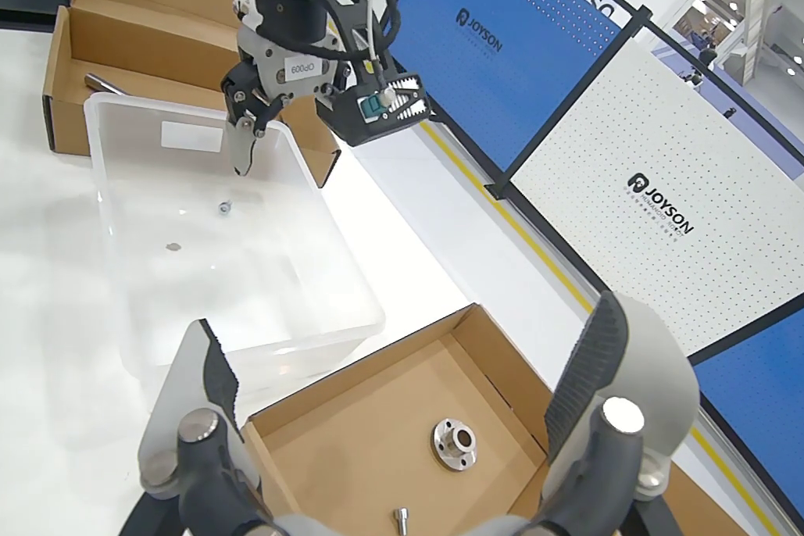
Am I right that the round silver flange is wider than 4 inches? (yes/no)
No
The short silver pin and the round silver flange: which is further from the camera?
round silver flange
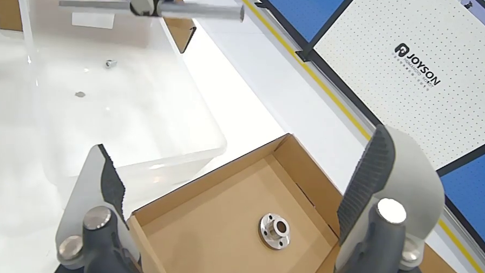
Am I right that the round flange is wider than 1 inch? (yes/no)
Yes
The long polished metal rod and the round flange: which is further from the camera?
round flange
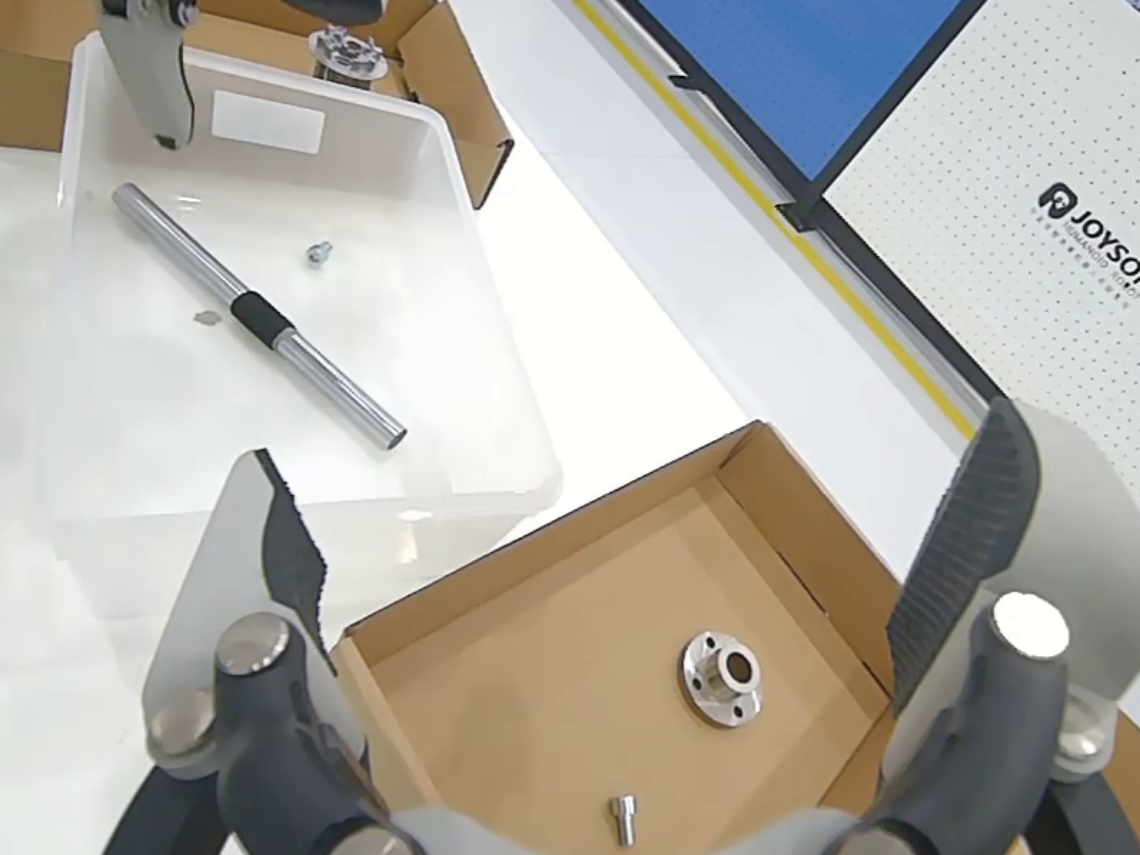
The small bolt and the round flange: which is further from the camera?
round flange
